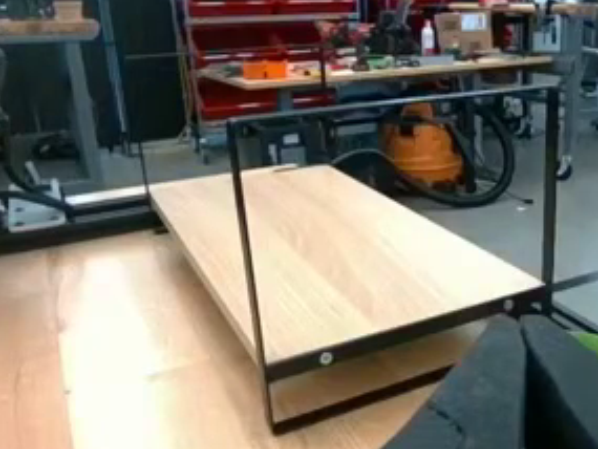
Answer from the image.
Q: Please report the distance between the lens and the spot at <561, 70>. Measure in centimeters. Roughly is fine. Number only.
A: 352
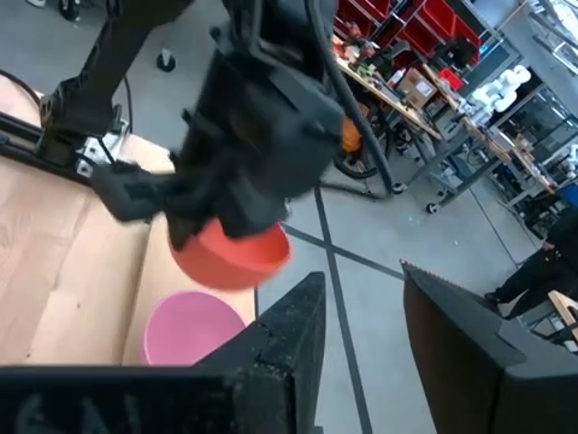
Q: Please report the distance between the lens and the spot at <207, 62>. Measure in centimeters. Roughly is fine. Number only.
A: 319
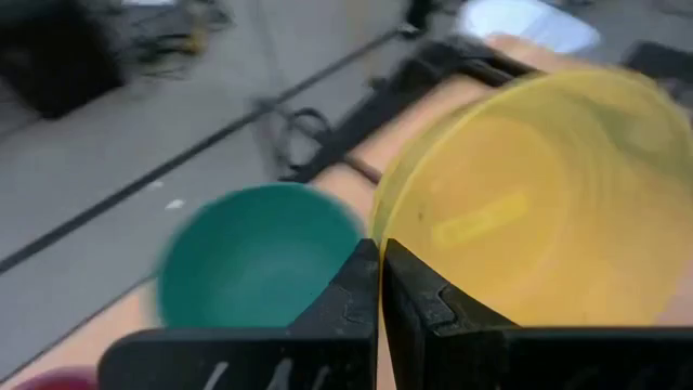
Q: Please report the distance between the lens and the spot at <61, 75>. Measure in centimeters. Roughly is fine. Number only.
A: 176
